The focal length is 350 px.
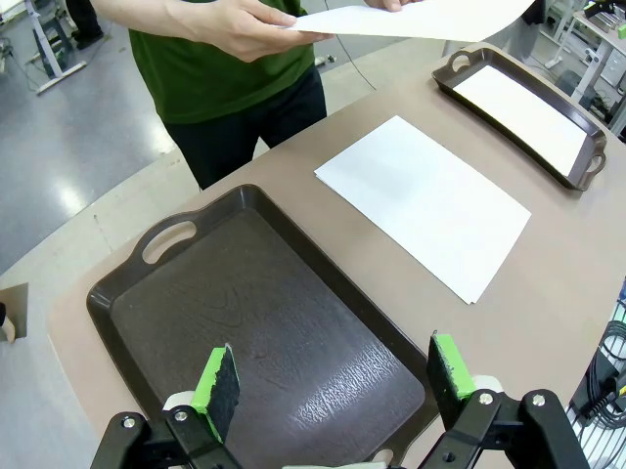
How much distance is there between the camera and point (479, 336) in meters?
0.414

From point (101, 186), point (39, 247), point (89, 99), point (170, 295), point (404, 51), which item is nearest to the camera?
point (170, 295)

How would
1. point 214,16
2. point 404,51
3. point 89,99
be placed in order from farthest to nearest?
point 404,51 > point 89,99 > point 214,16

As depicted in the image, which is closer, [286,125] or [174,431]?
[174,431]

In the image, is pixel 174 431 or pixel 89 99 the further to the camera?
pixel 89 99

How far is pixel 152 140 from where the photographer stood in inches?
69.31

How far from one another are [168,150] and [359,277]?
157.8 cm

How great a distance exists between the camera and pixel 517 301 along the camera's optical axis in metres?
0.438

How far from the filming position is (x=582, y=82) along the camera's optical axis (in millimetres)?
1471

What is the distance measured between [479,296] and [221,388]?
1.373 ft

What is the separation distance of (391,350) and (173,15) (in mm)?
477

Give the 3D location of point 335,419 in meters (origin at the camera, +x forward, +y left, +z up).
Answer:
(0.358, -0.026, -0.200)

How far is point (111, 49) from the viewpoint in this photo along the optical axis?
228.5cm

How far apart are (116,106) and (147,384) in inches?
84.22

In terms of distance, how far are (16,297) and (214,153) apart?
1.327 m

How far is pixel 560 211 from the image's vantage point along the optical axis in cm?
52.0

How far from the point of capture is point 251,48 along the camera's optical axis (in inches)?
13.58

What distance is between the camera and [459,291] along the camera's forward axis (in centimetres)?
44.4

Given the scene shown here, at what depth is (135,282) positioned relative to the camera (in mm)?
427

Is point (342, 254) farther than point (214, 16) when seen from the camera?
Yes

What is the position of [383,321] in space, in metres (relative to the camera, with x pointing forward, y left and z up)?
(0.400, -0.083, -0.096)

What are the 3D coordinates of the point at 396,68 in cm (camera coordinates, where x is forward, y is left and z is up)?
(216.4, -57.0, 116.0)

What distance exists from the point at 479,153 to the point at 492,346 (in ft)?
1.125
